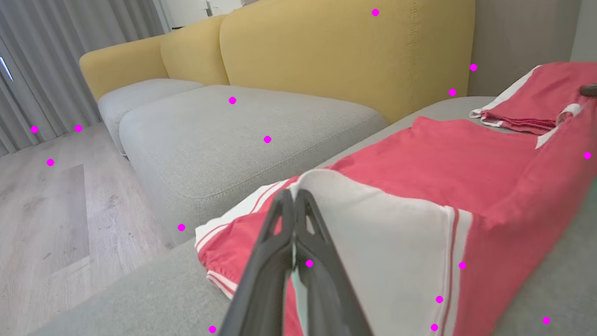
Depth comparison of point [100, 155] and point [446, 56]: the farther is point [100, 155].
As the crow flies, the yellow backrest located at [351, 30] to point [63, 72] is 3134 millimeters.
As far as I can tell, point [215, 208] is 492 millimeters from the camera.
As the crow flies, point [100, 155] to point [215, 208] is 1876 millimeters.
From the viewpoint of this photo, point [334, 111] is 700 millimeters away.
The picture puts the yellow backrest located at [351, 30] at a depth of 761 millimeters.
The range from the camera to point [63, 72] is 2647 millimeters.
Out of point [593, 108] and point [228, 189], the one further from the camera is point [228, 189].
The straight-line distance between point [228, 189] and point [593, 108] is 492 millimeters.
